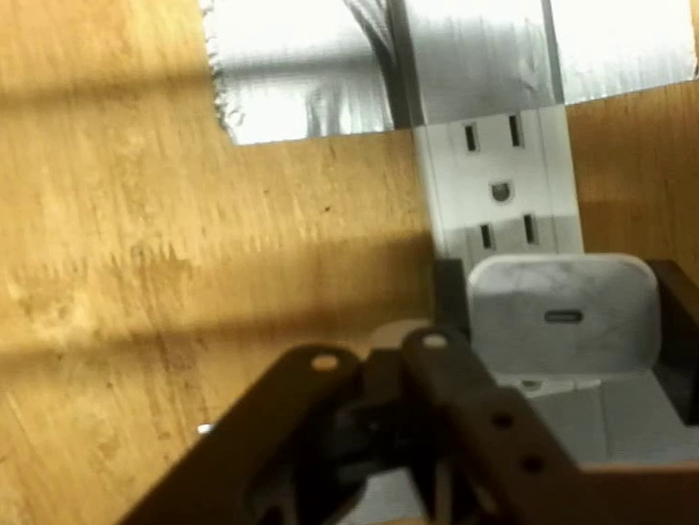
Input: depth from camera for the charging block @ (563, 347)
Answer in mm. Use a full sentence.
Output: From the viewpoint of this photo, the charging block @ (563, 347) is 147 millimeters away.
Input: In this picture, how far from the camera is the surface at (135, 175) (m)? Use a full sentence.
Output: The depth of the surface at (135, 175) is 0.236 meters.
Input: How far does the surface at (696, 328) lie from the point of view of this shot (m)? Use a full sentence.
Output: The surface at (696, 328) sits 0.126 meters from the camera.
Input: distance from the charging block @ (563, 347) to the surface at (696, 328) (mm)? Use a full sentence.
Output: The charging block @ (563, 347) and the surface at (696, 328) are 30 millimeters apart.
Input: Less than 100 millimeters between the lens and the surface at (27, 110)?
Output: No
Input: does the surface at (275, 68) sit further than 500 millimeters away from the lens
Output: No
